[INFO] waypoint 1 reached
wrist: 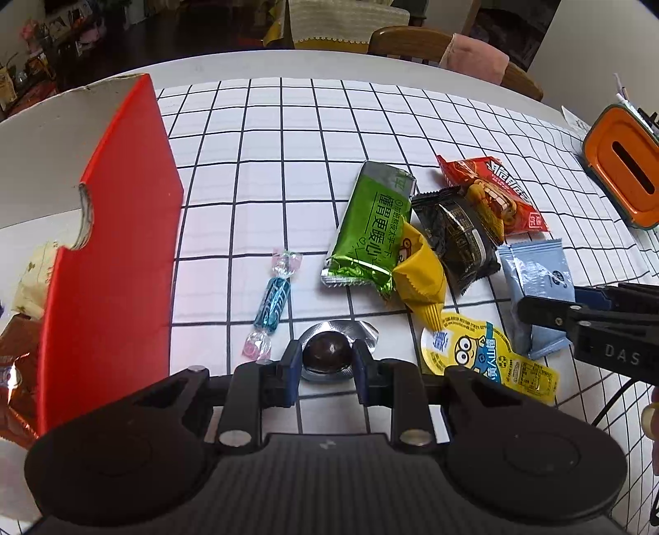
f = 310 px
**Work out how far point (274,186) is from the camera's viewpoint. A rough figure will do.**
It's 0.24 m away.

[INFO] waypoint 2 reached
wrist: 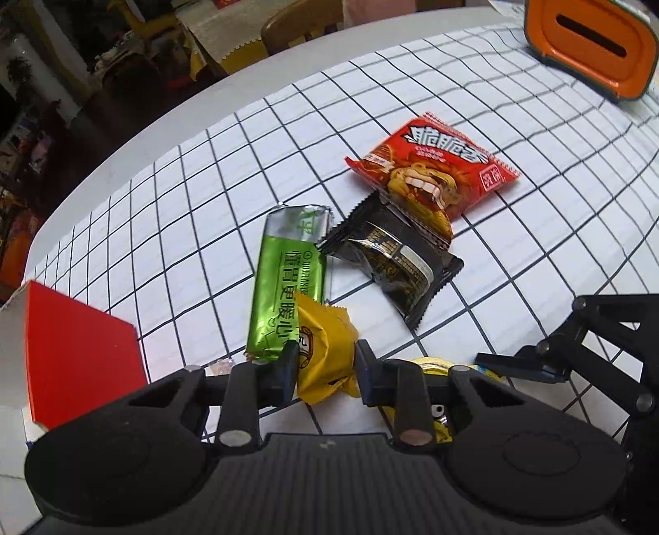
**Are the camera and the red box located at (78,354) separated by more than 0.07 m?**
yep

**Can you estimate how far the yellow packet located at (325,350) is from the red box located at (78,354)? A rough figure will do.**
Just about 0.16 m.

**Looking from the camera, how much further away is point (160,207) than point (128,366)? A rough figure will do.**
It's 0.09 m deeper.

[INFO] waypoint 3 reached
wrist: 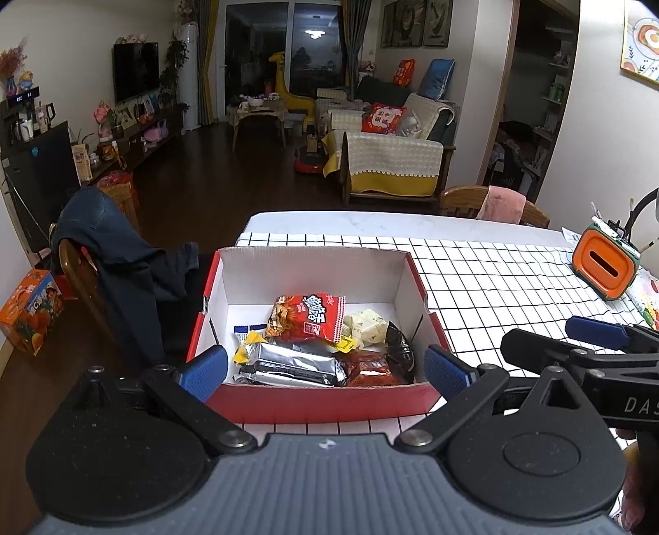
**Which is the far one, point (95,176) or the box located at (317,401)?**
I think point (95,176).

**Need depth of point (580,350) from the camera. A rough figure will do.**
Depth: 0.10 m.

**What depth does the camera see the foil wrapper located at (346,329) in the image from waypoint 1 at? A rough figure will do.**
Maybe 0.17 m.

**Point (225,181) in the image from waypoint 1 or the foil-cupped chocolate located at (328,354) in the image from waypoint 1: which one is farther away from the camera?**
Point (225,181) in the image from waypoint 1, it's more distant.

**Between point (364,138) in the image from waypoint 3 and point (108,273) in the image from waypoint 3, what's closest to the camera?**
The nearer one is point (108,273) in the image from waypoint 3.

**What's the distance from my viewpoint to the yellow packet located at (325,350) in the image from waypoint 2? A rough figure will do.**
The depth is 0.13 m.

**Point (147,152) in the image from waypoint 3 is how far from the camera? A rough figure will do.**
About 2.80 m.

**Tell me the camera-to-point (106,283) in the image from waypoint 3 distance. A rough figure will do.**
Depth: 0.67 m.

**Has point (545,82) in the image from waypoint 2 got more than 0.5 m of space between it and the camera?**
nope

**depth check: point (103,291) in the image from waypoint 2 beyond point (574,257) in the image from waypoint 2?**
yep

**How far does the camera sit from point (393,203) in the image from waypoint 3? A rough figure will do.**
Estimated at 2.26 m.

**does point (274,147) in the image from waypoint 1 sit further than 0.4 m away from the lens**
nope

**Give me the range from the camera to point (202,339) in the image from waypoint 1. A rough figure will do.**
Roughly 0.17 m.

